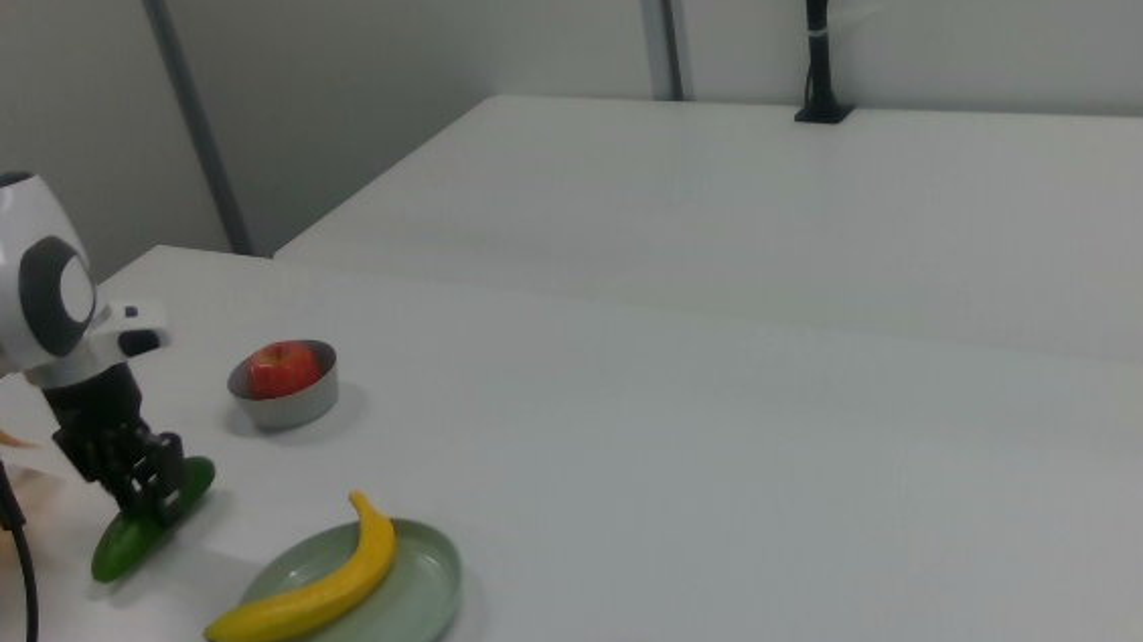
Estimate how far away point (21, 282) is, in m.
0.93
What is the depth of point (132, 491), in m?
1.20
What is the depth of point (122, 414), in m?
1.10
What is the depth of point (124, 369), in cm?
110.4
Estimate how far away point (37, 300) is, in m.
0.94
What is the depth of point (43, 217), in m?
1.00
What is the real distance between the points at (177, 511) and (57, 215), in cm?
30.8
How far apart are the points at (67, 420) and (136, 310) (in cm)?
11.4
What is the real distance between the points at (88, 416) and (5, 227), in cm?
19.6
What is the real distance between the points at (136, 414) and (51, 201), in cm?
20.7
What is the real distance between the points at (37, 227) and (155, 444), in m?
0.23
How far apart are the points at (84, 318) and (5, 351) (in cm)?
6.5
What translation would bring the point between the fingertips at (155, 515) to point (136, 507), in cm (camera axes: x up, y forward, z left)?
0.7, 0.9, 2.1
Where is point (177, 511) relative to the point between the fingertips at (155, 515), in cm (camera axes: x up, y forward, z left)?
0.6, -1.9, -2.9
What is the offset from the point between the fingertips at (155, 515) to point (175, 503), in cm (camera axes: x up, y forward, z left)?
1.5, -2.5, -2.9
